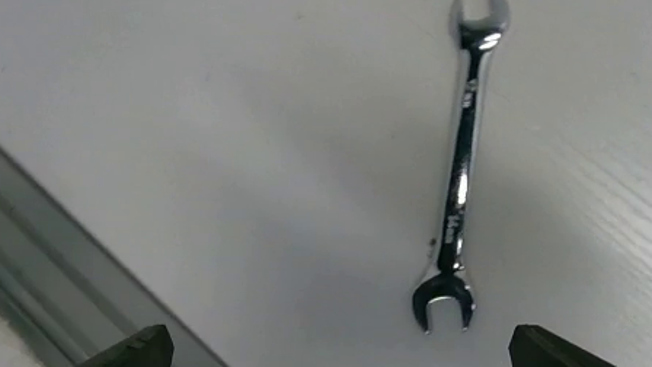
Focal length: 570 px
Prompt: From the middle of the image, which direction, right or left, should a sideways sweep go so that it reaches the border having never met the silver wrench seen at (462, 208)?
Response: left

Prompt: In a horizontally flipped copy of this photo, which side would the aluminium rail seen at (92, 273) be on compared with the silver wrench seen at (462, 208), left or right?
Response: right

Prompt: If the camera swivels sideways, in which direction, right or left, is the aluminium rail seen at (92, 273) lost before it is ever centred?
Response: right

